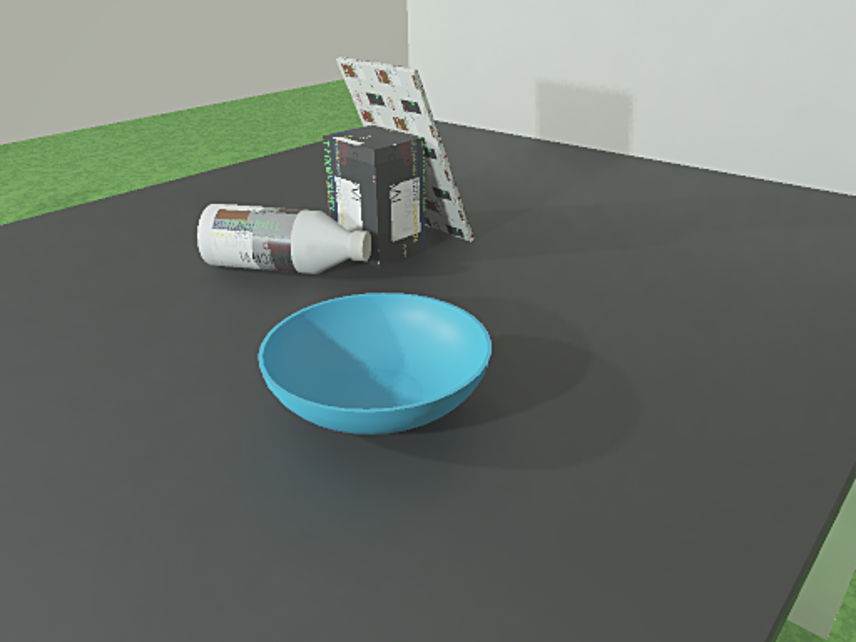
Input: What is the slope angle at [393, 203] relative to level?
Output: 90 deg
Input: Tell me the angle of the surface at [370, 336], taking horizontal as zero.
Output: 41 deg
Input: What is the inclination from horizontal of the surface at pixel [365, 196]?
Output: 90 deg
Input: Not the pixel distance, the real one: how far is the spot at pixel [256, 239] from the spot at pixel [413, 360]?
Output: 237 mm
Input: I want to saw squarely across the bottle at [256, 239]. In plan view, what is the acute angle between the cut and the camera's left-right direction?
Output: 76 deg
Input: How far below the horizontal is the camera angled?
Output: 28 deg
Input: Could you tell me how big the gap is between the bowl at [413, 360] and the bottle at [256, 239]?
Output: 123 mm
